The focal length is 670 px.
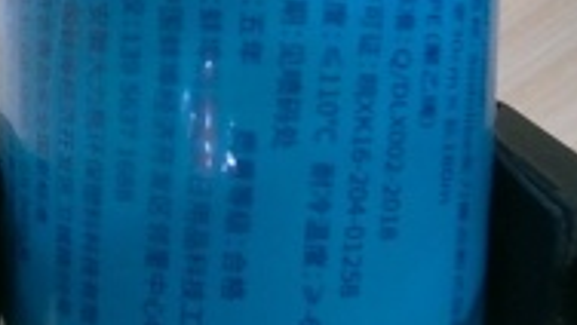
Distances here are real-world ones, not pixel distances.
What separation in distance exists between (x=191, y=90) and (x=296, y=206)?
0.048ft

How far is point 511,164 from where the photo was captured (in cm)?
8.6

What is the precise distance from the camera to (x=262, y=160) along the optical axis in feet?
0.207

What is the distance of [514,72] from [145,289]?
0.158 meters

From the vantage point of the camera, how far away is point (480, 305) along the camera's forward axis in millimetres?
84

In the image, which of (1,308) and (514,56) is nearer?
(1,308)

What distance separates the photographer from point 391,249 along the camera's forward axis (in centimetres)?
7.0

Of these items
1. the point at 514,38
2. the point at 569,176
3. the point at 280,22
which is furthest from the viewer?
the point at 514,38

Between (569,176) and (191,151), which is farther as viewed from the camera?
(569,176)

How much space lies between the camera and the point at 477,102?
0.249 ft

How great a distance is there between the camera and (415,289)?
0.239 ft

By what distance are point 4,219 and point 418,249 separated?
0.046m

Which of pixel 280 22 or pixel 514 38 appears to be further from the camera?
pixel 514 38

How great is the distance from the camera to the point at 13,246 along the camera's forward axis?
7.3cm

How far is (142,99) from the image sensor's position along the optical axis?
2.42 inches

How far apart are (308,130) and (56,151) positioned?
0.025 m

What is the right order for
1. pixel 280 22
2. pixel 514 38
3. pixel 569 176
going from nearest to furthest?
pixel 280 22 → pixel 569 176 → pixel 514 38

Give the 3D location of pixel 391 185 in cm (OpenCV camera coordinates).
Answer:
(1.0, 0.2, 6.9)

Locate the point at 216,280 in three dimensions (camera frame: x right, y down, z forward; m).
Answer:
(-0.007, 0.011, 0.065)

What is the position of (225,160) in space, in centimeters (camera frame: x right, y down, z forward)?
(-0.6, 0.0, 6.3)

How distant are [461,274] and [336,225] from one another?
0.74 inches

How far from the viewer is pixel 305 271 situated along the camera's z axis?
6.6 cm

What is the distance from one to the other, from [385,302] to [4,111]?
46 millimetres
